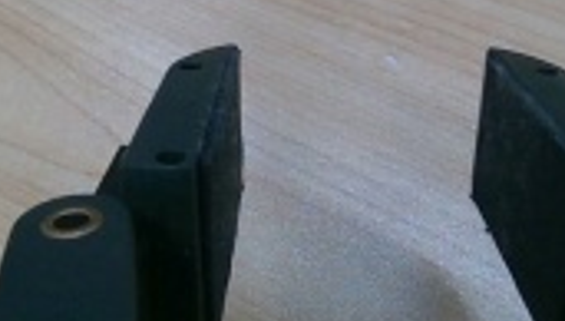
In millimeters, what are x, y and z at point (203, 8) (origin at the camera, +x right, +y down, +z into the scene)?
(-17, -34, 156)

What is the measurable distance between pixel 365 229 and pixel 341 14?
1.98 inches

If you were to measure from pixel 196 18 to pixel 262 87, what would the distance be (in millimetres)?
24

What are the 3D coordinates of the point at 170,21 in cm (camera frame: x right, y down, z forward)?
(-2.4, -3.0, 15.4)

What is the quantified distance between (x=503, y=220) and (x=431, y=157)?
0.137ft

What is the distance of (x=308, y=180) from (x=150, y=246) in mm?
59

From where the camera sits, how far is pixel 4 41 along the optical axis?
153mm

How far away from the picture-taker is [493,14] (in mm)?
151

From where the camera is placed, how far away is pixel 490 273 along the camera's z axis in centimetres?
12.2

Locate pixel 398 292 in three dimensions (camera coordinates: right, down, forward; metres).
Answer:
(0.019, 0.022, 0.121)

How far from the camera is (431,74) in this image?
5.66 inches

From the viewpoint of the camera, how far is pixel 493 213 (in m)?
0.100

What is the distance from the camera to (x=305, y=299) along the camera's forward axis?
0.399 feet

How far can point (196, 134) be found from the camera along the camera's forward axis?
80 millimetres

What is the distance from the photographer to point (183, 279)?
7.8cm

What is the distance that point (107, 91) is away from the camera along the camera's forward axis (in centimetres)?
14.5
